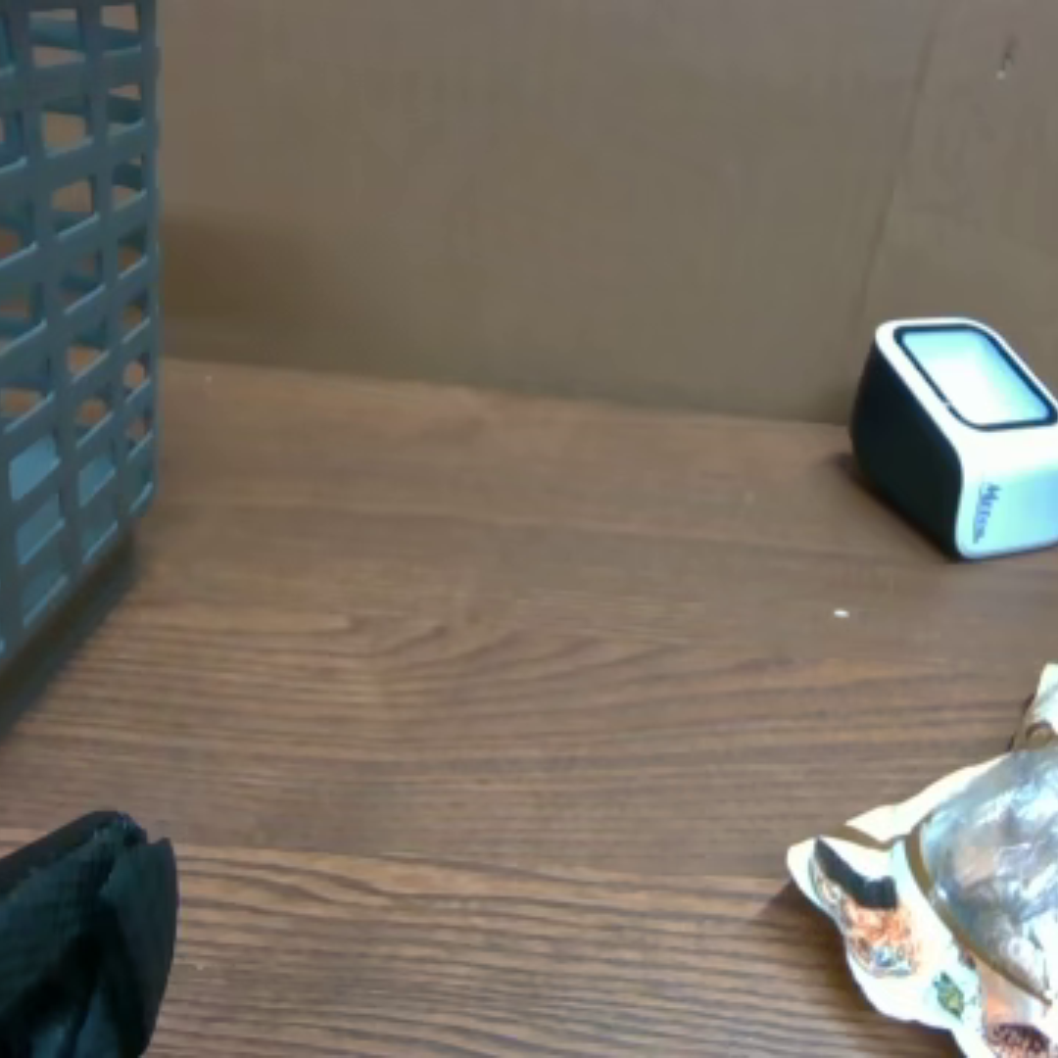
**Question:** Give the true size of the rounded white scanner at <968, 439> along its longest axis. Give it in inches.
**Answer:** It's 5.6 inches long.

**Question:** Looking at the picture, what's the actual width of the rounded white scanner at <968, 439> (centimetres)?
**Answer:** Approximately 10.0 centimetres.

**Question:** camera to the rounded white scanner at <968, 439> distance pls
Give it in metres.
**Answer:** Estimated at 0.473 metres.

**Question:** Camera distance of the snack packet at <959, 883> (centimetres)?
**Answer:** It's about 28.3 centimetres away.

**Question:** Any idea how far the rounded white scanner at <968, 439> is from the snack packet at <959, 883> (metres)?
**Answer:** approx 0.253 metres

